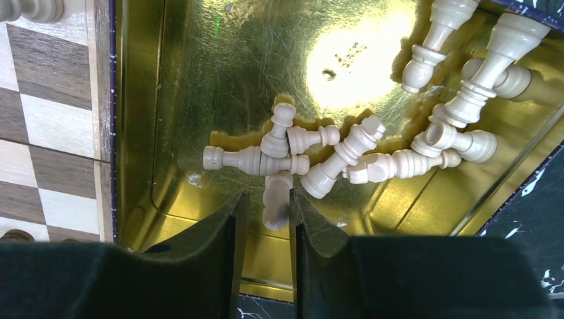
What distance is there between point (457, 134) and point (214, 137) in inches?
5.00

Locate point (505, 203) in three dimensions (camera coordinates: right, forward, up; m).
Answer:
(0.100, 0.128, -0.018)

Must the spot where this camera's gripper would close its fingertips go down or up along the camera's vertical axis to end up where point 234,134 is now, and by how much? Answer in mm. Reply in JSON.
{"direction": "up", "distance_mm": 33}

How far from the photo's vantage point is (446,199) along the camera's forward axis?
0.539ft

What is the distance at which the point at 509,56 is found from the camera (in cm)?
11.7

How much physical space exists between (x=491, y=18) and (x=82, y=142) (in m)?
0.205

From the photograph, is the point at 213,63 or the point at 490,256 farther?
the point at 213,63

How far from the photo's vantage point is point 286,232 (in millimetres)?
205

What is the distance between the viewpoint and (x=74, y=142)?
143 mm

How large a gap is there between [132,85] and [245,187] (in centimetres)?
9.3

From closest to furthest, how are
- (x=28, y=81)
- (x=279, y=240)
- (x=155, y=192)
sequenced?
(x=28, y=81) < (x=155, y=192) < (x=279, y=240)

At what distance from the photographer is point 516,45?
4.49 inches

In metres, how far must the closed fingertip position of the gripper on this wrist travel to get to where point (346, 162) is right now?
0.047

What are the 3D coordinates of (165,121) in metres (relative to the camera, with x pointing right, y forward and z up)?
(-0.064, 0.158, 0.023)

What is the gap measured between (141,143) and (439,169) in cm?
17.1

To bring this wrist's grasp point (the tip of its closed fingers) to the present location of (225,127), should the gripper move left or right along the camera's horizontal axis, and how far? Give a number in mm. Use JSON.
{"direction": "left", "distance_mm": 24}

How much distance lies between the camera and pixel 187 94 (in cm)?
15.0

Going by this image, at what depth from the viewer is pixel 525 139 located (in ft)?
0.424

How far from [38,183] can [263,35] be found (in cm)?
14.5

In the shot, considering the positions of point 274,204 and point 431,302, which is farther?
point 274,204

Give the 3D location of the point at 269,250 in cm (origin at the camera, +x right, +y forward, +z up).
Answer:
(-0.9, 19.5, -6.0)

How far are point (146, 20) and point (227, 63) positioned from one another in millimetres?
40

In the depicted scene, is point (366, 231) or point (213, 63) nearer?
point (213, 63)

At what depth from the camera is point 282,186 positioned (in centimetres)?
15.6

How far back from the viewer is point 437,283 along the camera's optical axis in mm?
31

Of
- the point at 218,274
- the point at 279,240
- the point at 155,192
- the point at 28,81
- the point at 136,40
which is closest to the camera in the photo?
the point at 218,274

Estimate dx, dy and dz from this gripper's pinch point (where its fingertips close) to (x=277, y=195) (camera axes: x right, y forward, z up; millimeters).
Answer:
(5, 4, 0)
